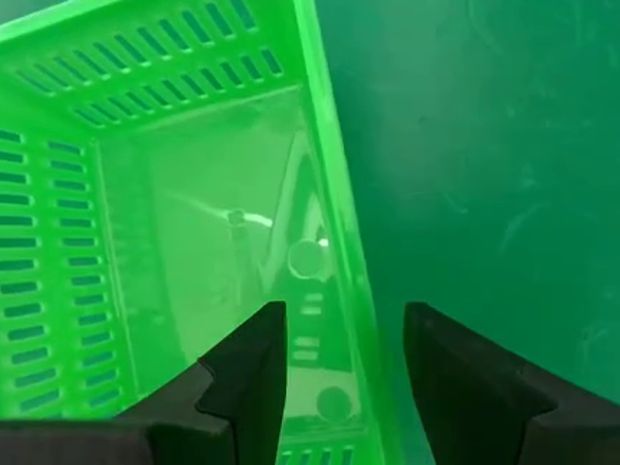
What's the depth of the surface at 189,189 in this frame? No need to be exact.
It's 0.18 m away.
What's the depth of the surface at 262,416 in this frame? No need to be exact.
It's 0.08 m away.
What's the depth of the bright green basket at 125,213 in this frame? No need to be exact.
It's 0.18 m away.
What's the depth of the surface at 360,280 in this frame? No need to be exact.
It's 0.10 m away.
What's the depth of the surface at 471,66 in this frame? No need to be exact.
It's 0.16 m away.
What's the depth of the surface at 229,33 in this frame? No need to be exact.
It's 0.15 m away.
